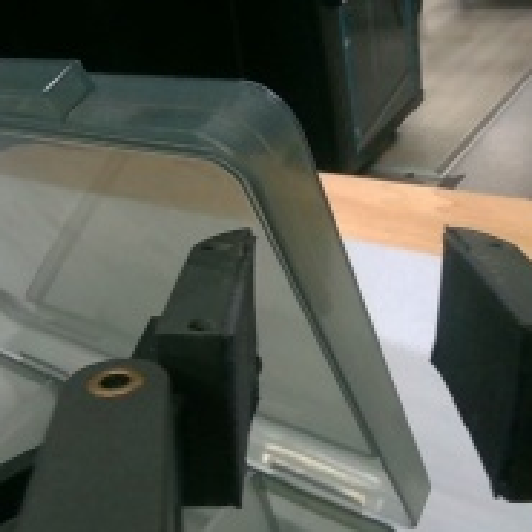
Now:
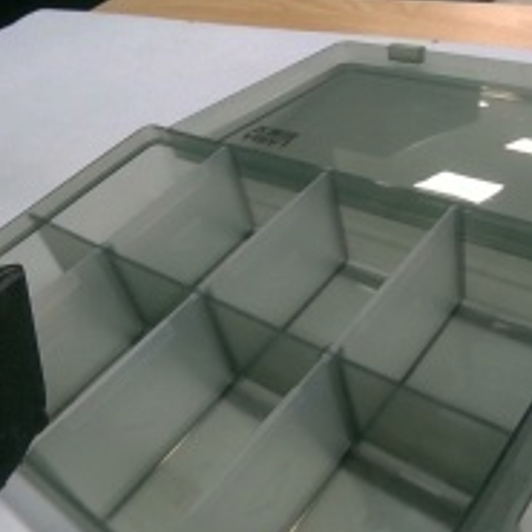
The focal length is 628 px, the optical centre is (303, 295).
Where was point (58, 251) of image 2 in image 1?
out of view
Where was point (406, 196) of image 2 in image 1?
hidden
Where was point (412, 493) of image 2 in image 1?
out of view
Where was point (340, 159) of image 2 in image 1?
hidden
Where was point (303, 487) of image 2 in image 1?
out of view
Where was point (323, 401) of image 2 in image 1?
out of view
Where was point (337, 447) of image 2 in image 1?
out of view
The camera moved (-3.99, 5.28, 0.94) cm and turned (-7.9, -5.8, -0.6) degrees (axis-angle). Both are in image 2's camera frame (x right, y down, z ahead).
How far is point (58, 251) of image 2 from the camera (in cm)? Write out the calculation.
In image 1: out of view, so can't triangulate
Depth by eye ≈ 23.9 cm
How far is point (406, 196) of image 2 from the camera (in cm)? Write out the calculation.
In image 1: hidden, so can't triangulate
Depth by eye ≈ 19.6 cm
